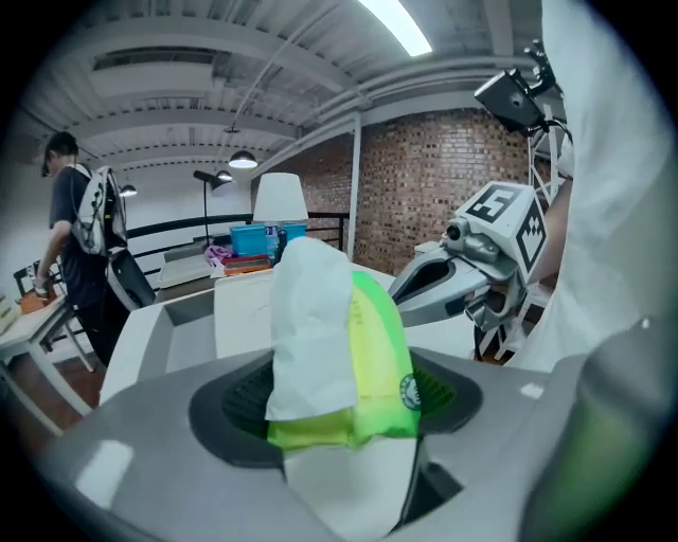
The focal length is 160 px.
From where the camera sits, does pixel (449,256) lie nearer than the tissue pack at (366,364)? no
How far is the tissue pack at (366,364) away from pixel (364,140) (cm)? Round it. about 281 cm
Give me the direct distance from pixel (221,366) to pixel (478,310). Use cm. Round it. about 23 cm
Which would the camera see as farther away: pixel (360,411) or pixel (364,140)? pixel (364,140)
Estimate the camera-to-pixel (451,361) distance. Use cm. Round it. about 7 cm
